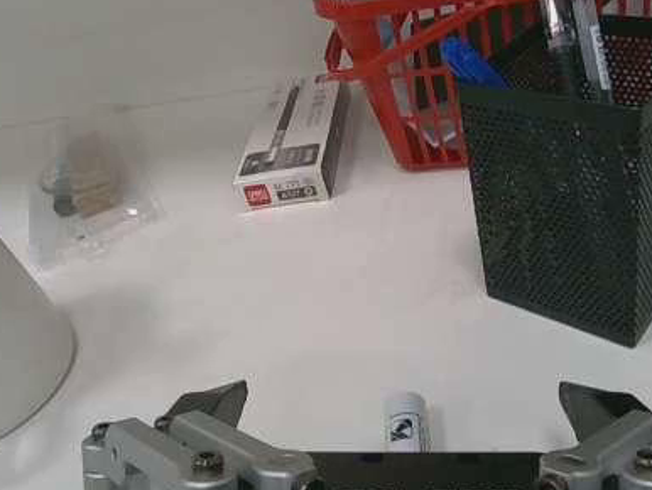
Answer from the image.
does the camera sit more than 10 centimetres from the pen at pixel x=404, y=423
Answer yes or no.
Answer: yes
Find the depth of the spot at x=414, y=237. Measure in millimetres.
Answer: Estimated at 354 millimetres.
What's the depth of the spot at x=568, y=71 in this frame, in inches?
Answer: Estimated at 10.4 inches.
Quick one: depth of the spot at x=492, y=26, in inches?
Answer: 12.5 inches, roughly.
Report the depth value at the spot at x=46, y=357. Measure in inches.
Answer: I'd estimate 12.9 inches.
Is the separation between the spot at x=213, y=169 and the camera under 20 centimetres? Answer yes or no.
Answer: no
